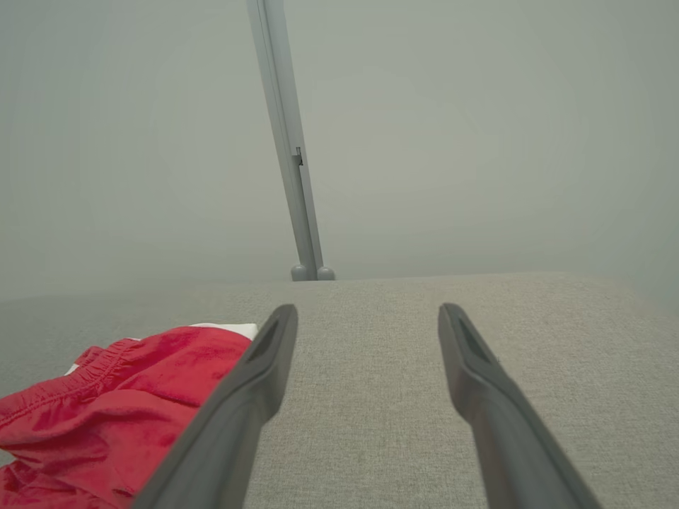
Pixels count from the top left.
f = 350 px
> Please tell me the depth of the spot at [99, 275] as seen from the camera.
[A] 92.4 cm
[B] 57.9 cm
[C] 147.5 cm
A
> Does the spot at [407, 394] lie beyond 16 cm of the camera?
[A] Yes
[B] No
A
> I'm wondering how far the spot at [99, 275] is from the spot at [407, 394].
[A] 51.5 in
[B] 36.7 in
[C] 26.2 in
B
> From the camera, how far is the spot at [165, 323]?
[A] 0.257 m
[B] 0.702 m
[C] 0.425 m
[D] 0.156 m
C
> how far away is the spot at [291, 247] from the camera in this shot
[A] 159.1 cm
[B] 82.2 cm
B
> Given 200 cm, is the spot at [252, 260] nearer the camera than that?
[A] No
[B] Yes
B
